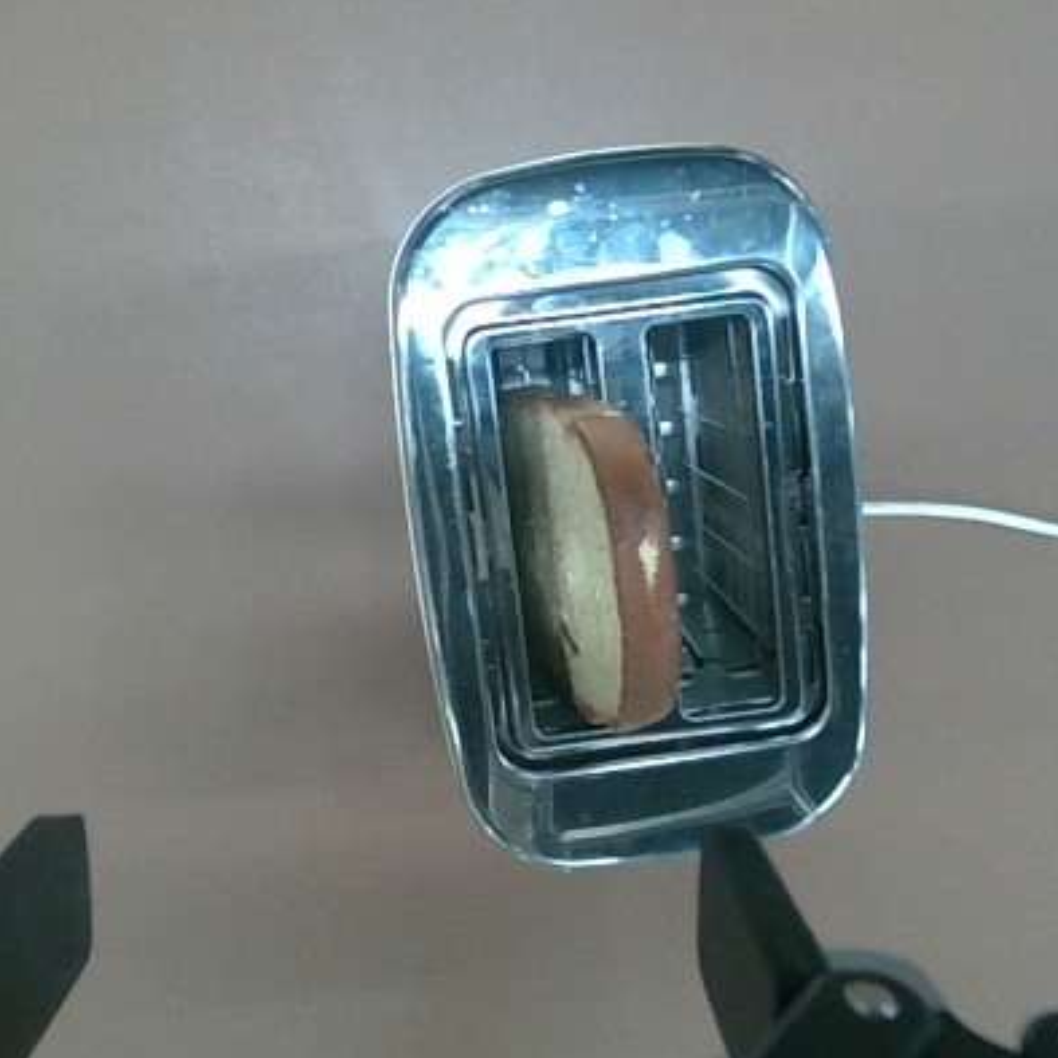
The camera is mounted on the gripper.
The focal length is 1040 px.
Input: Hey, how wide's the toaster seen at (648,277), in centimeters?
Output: 15.3 centimeters
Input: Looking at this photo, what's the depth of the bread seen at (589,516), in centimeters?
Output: 31.9 centimeters
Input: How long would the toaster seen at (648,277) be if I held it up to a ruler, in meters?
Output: 0.247 meters
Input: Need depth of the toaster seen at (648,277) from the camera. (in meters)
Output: 0.344 meters
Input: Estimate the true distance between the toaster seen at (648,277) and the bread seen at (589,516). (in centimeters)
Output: 8.5 centimeters
